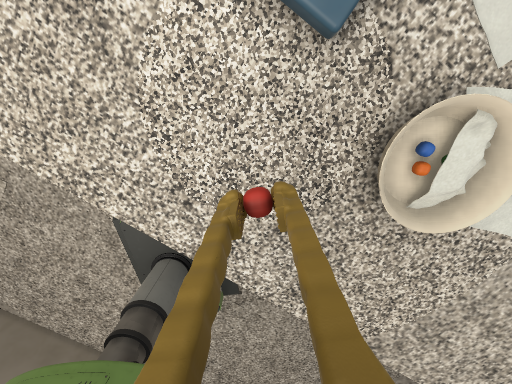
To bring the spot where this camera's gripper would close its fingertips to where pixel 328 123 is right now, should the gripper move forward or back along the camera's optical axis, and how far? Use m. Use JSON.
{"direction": "forward", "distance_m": 0.169}

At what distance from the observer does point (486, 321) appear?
47.2cm

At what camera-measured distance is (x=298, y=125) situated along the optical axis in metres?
0.345

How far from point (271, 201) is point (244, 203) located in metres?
0.020

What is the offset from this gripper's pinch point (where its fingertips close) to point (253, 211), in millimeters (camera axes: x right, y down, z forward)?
(-4, 6, -16)

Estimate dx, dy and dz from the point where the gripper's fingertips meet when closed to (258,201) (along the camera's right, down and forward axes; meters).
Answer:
(0.000, -0.001, -0.018)

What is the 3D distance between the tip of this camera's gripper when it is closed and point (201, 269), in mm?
86

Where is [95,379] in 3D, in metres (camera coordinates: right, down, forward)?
(-0.339, 0.396, 0.467)

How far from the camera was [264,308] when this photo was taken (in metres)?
1.402

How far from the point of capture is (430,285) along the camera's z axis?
0.444 metres

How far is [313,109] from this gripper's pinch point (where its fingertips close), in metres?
0.227

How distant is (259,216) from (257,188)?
0.067 feet

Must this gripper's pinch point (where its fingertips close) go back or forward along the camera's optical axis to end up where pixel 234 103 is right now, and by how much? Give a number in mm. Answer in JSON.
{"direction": "forward", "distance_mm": 164}

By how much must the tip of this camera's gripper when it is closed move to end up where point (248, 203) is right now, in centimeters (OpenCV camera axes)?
(-0.7, 0.0, -1.7)

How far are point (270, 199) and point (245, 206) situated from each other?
0.019 metres

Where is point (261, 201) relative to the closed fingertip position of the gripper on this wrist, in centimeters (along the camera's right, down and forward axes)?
(0.2, -0.1, -1.8)

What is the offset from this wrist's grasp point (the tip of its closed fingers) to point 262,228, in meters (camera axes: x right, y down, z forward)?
(0.010, 0.060, 0.237)

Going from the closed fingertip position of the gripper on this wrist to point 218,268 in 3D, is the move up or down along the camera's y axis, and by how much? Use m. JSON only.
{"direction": "down", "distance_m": 0.027}

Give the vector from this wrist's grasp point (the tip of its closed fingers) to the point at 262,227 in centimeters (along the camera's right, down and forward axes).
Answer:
(1.0, 5.8, 23.6)

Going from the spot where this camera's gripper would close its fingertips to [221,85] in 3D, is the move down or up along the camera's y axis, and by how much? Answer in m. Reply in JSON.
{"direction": "up", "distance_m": 0.166}
